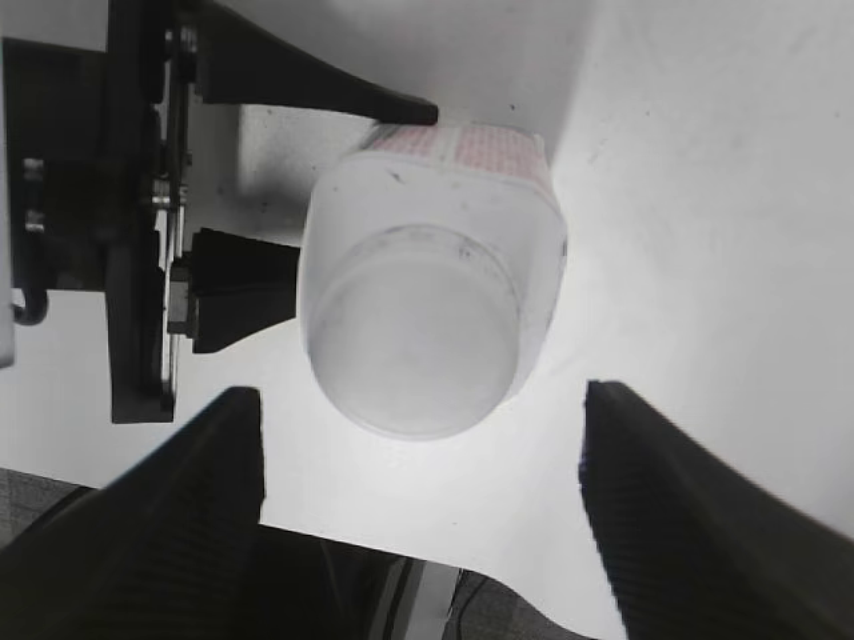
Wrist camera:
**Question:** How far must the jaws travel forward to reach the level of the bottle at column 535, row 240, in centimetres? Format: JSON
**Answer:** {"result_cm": 2.6}

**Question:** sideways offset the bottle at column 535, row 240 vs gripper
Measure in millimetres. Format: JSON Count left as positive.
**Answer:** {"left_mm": -23}

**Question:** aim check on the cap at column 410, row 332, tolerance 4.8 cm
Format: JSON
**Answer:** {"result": true}

